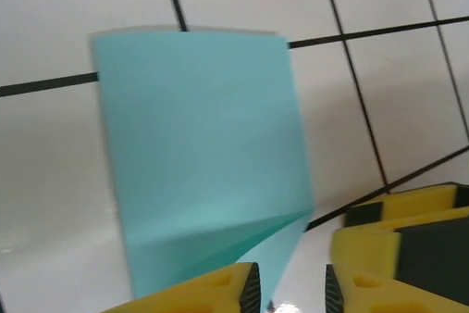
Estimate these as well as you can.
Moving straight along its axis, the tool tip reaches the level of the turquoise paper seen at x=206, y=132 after 4 inches.
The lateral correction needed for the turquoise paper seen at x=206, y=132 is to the left.
